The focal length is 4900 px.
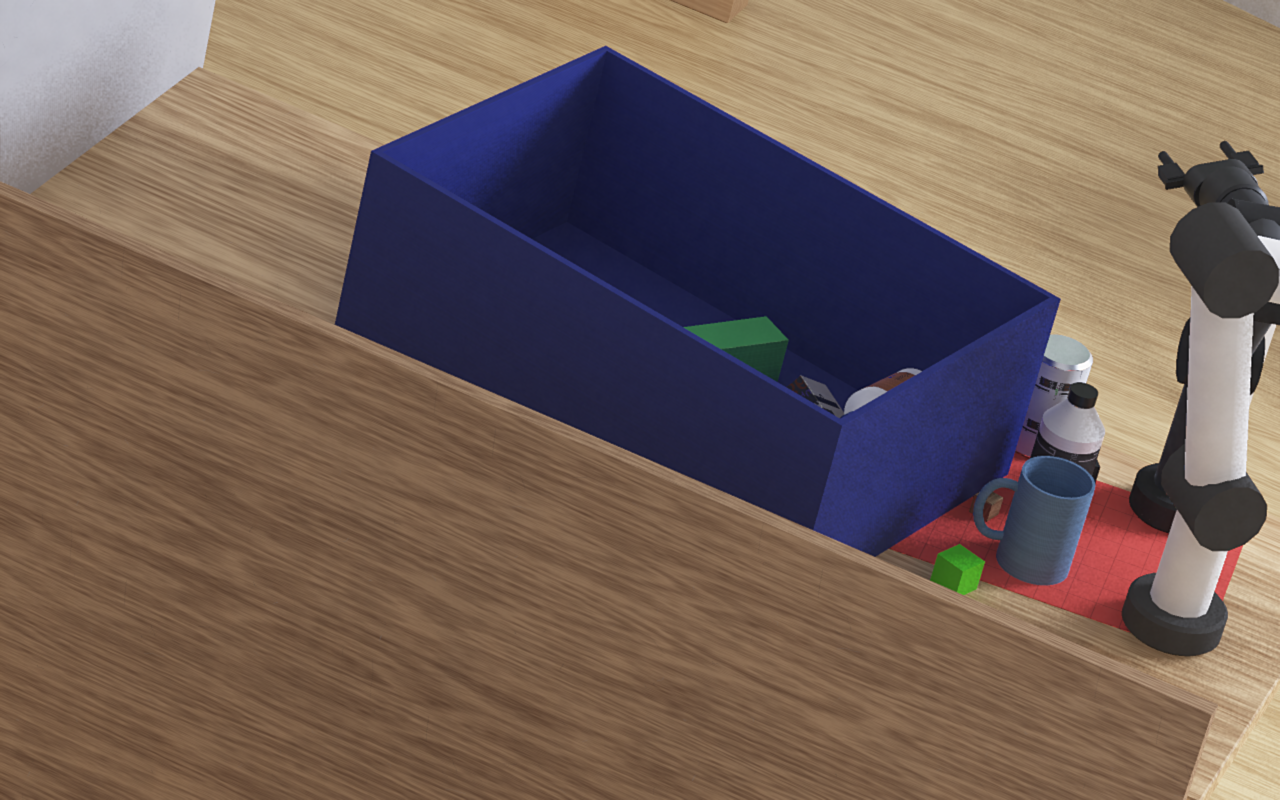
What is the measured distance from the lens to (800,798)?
4667 mm

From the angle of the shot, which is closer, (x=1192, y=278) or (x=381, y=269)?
(x=1192, y=278)

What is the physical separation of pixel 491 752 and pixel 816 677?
37.8 centimetres

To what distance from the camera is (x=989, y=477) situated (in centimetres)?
509.2

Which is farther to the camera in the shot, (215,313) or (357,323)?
(357,323)

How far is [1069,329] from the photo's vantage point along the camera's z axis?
23.077 ft

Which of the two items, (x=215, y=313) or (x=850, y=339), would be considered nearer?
(x=215, y=313)

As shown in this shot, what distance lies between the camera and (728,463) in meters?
4.822

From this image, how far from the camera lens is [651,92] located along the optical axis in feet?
17.194

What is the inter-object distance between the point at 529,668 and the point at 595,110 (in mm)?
804

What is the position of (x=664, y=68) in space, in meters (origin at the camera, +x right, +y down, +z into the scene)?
(0.037, -0.503, 7.439)

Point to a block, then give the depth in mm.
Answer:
(957, 570), 4900 mm

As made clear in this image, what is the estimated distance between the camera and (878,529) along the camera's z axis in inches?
193.60

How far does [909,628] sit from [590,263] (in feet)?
2.973

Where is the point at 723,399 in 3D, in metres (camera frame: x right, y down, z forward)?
(0.082, 0.000, 4.799)

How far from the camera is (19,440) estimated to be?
191.91 inches

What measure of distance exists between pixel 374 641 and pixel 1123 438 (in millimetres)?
2227

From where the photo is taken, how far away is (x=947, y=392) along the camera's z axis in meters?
4.892
